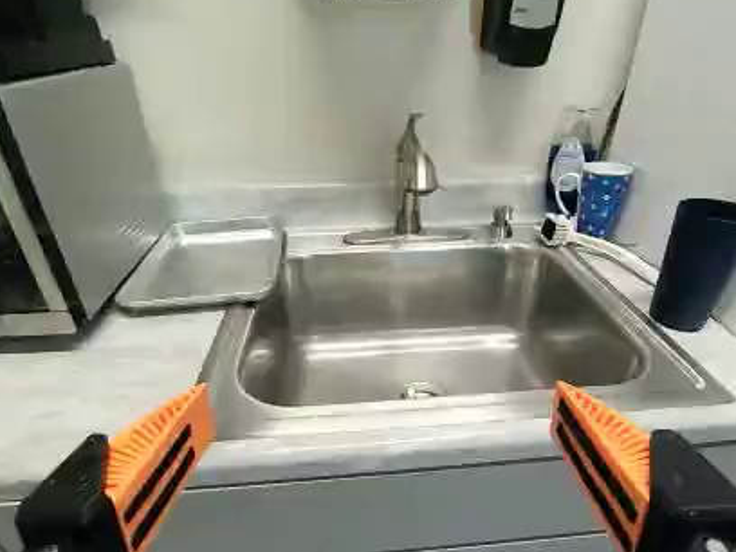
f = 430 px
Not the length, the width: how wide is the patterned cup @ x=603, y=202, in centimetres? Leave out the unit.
7.7
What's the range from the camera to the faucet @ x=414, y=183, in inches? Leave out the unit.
24.4
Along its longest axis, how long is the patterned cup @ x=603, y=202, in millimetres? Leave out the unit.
139
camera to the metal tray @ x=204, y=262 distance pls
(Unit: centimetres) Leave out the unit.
78.5
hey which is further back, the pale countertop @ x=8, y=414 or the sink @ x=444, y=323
sink
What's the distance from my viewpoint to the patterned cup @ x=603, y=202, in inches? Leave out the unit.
31.5
